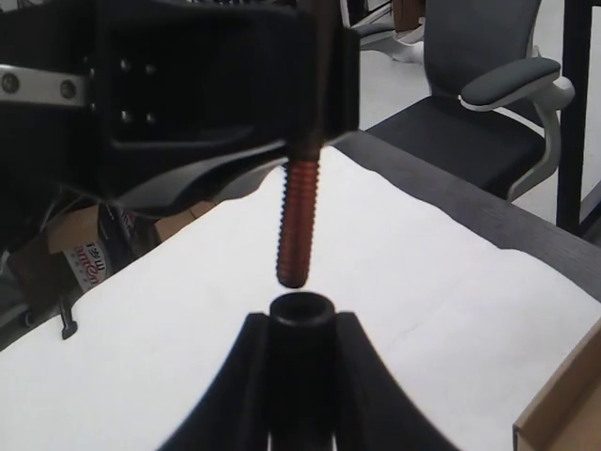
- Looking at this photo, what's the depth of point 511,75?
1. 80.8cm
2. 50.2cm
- 1
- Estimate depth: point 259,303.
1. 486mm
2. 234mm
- 1
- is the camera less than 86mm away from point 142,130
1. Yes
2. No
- 2
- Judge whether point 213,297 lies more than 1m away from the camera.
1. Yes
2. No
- 2
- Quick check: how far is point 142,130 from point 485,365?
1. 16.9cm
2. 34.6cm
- 2
